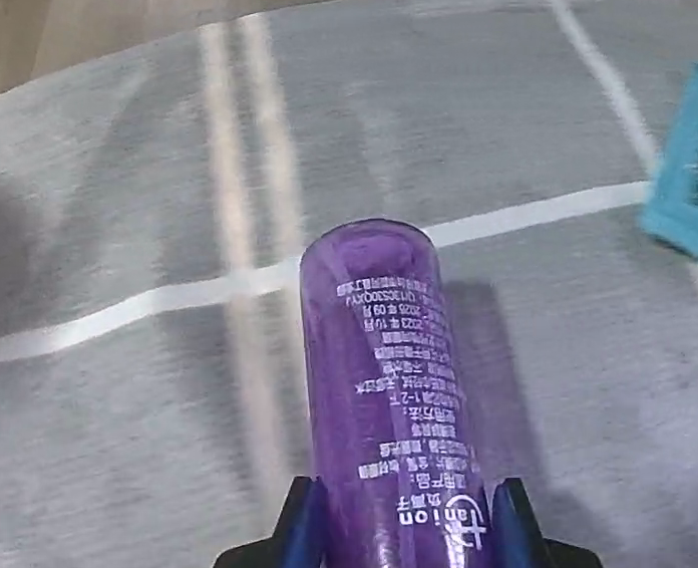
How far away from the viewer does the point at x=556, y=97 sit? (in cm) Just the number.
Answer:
19.0
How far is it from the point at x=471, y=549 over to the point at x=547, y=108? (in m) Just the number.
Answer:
0.143
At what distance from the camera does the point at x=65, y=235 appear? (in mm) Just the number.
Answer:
164
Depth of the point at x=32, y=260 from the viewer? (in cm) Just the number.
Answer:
16.0
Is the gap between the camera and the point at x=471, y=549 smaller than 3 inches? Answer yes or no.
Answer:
no
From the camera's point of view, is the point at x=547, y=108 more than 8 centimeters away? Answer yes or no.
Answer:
yes
